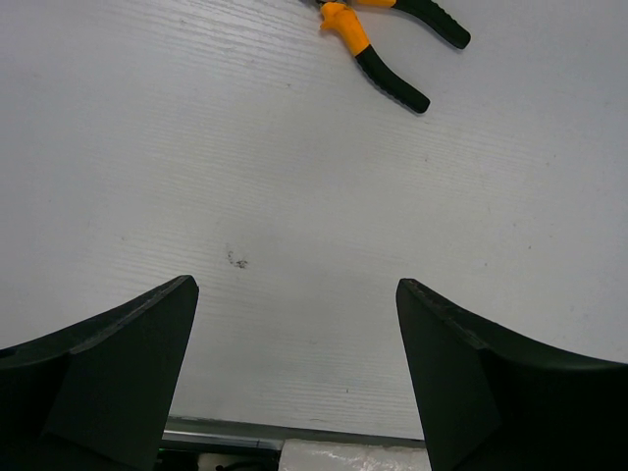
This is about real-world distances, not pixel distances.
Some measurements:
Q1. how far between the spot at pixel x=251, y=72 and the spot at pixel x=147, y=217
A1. I'd say 12.2 centimeters.

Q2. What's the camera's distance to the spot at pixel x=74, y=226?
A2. I'd estimate 26.2 centimeters.

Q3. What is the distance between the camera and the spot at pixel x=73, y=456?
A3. 7.7 centimeters.

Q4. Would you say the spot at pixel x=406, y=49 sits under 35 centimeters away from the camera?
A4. yes

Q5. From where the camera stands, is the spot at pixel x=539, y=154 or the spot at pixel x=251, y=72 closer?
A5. The spot at pixel x=251, y=72 is nearer the lens.

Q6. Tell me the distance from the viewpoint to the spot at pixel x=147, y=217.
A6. I'd estimate 26.7 centimeters.

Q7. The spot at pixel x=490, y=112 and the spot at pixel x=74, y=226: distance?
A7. Straight line: 30.7 centimeters.

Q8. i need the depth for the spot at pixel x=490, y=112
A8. The depth is 27.9 centimeters.

